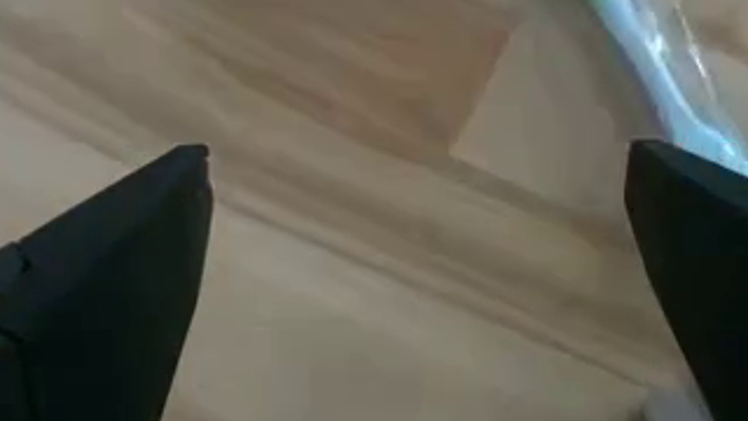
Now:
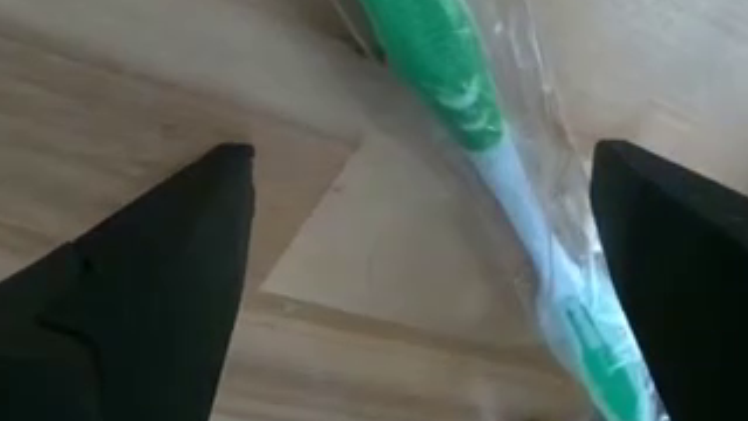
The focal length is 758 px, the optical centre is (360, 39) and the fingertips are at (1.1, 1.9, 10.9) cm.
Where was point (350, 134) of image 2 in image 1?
[514, 10]
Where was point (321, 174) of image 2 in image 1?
[494, 45]
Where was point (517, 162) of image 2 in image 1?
[630, 6]
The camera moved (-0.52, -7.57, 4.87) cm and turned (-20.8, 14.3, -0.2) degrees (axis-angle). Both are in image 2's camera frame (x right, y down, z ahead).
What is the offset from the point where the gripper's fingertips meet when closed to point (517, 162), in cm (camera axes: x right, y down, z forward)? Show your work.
Same point in image 1: (630, 6)
Lens distortion: small
With the camera's turn undone = (630, 6) rotated by (20.8, -14.3, 0.2) degrees = (443, -277)
Shift in y = -277 - 162 = -439 px
Pixels from centre = -277 - 39 = -316 px
Depth = (focal length · move down - pixels from centre · move ahead) / shift = (758 · (-7.57) - (-316) · 4.87) / (-439) = (-5738.06 - (-1538.92)) / (-439) = -4199.14 / (-439) = 9.6 cm
Right of the camera = (x - centre x) · depth / focal length = (517 - 360) · 9.6 / 758 = 2.0 cm
Down from the camera = (y - centre y) · depth / focal length = (162 - 39) · 9.6 / 758 = 1.6 cm
From the fingertips = (right, down, depth) - fingertips = (2.0, 1.6, 9.6) - (1.1, 1.9, 10.9) = (0.9, -0.3, -1.3) cm
Would the fingertips close on that exact spot? yes
